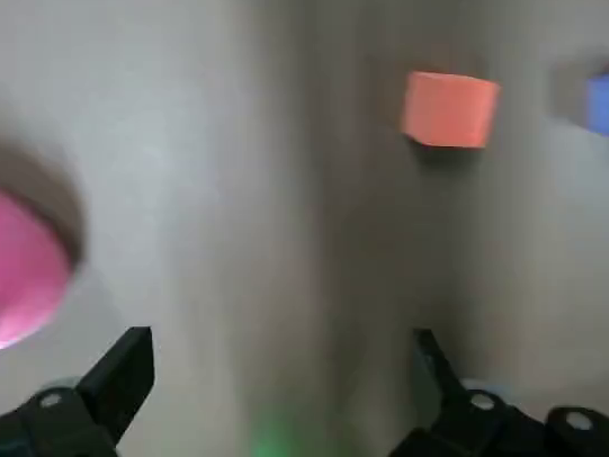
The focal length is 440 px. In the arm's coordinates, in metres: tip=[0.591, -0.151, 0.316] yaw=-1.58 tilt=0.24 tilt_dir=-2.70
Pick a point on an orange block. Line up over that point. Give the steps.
Orange block: pixel (450, 109)
Going straight down, the gripper lands at: (271, 138)
Gap right in the picture ≈ 0.169 m
Gap up in the picture ≈ 0.035 m
Picture right, in the arm's axes = (cos(yaw), sin(yaw)) = (cos(-1.58), sin(-1.58)) = (-0.009, -1.000)
Picture up, in the arm's axes = (-sin(yaw), cos(yaw)) = (1.000, -0.009)
Move = gap right * picture right + gap up * picture up = 0.169 * (-0.009, -1.000) + 0.035 * (1.000, -0.009) = (0.033, -0.169) m
Target = tip + move = (0.591, -0.151) + (0.033, -0.169) = (0.624, -0.320) m
Distance to move = sqrt(0.033^2 + (-0.169)^2) = 0.172 m
Lined up before the move (within 0.02 m)? 0.172 >= 0.02, so no
